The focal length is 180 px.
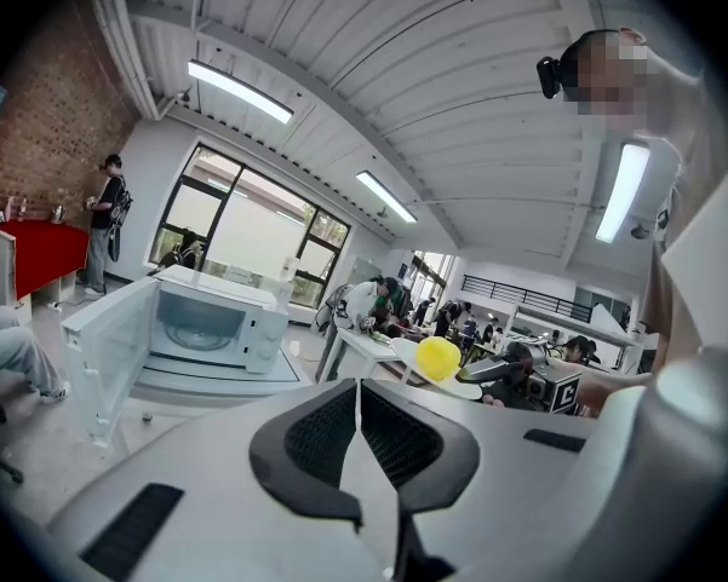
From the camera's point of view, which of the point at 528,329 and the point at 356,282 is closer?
the point at 528,329

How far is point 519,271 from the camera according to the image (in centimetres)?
514.7

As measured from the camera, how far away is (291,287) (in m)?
3.247

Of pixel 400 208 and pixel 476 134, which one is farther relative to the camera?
pixel 400 208

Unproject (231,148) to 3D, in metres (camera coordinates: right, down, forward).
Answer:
(-2.273, -2.487, 2.260)

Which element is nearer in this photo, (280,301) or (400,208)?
(400,208)

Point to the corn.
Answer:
(436,357)

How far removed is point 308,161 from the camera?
2.729m

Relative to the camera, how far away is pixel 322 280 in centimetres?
441.7

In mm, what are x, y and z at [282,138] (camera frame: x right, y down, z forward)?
(-1247, -2376, 2207)

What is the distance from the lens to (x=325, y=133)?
1.944 m

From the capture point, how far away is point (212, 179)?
241.5 centimetres

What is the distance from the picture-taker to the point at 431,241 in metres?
4.095

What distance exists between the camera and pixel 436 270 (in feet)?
18.802

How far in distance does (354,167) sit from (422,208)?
1.366 metres

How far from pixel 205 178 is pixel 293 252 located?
227.6 centimetres

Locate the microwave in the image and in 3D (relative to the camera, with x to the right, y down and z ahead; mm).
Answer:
(210, 329), at (-648, 165, 628)

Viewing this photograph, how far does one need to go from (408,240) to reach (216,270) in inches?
172.56

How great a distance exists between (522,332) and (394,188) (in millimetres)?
3031
